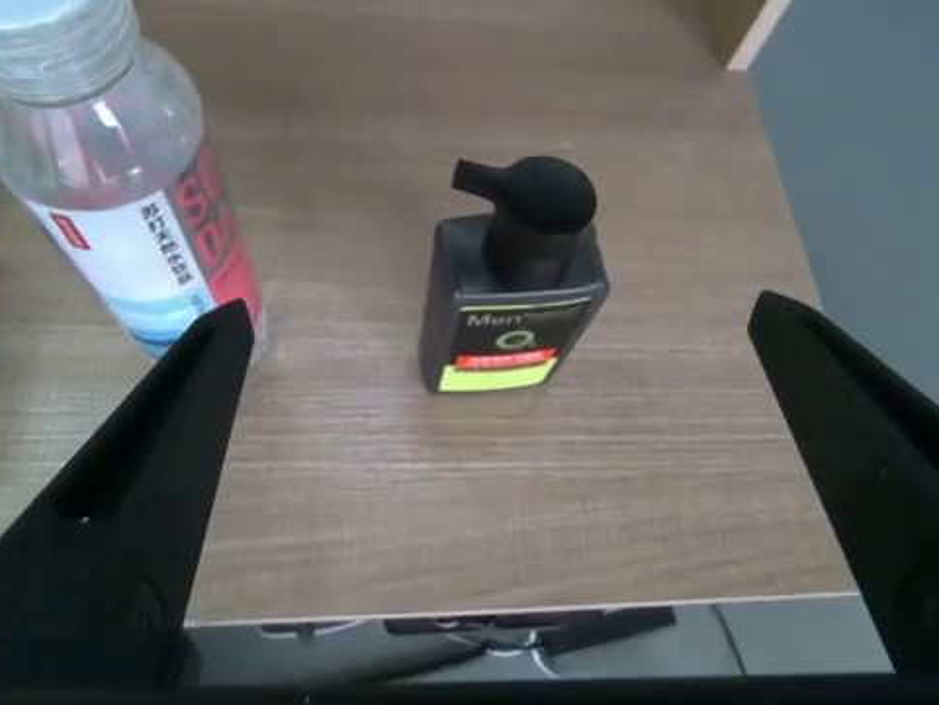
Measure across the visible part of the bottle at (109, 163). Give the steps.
Actual size ~ 4.9 cm
Endpoints: (22, 200), (203, 125)
Size in the image = sqrt((203 - 22)**2 + (200 - 125)**2) = 196 px
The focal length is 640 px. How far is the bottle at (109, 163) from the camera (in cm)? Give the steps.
Depth = focal length * actual size / size in the image = 640 * 4.9 / 196 = 16.0 cm
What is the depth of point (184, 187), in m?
0.179
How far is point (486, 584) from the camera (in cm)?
28.4
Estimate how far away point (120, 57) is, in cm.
14.6
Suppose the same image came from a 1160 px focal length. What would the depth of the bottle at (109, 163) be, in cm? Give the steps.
Depth = focal length * actual size / size in the image = 1160 * 4.9 / 196 = 29.0 cm
